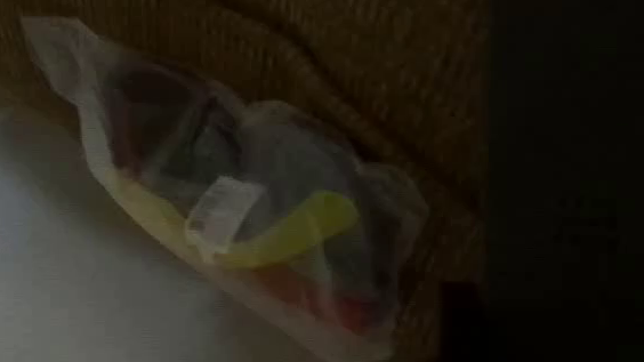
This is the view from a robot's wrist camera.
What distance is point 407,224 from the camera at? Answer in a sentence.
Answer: Point 407,224 sits about 21.4cm away.
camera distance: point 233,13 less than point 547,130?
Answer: no
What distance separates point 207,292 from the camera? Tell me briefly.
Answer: Looks like 42.1cm.
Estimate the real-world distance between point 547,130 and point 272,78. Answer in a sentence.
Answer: The distance is about 12.0cm.
